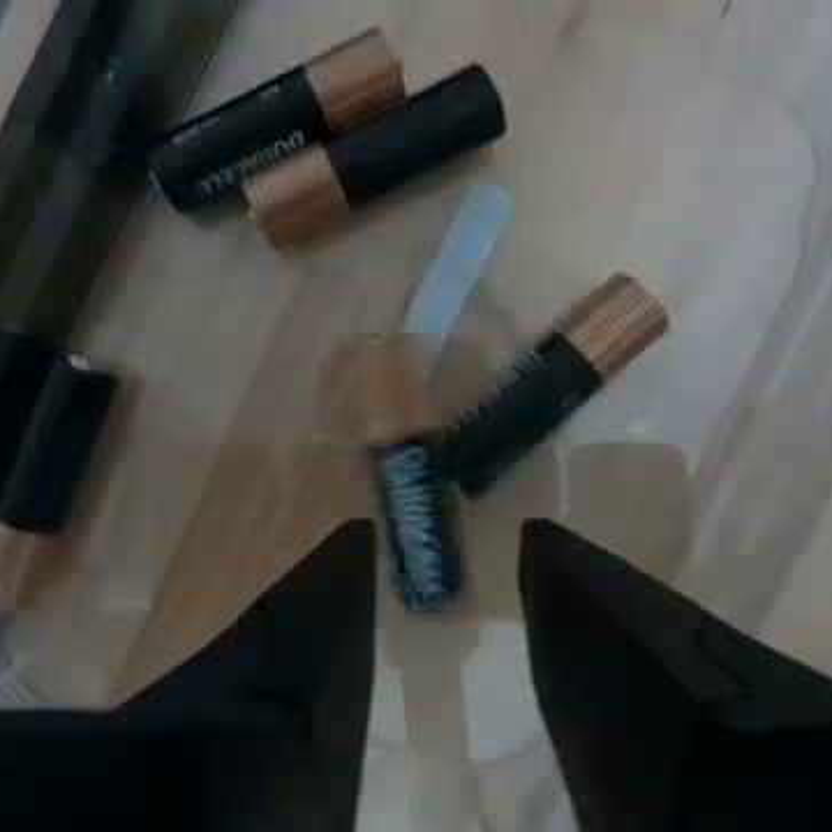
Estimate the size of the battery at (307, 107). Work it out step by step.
True size ≈ 4.8 cm
Endpoints: (158, 183), (399, 61)
Apparent size = sqrt((399 - 158)^2 + (183 - 61)^2) = 270 px
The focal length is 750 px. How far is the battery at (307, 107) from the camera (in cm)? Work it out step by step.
Distance from the camera = focal length * true size / apparent size = 750 * 4.8 / 270 = 13.3 cm
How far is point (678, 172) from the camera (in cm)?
14.2
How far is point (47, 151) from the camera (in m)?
0.133
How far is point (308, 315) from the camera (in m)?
0.145
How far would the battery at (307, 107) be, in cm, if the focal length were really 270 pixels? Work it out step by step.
Distance from the camera = focal length * true size / apparent size = 270 * 4.8 / 270 = 4.8 cm
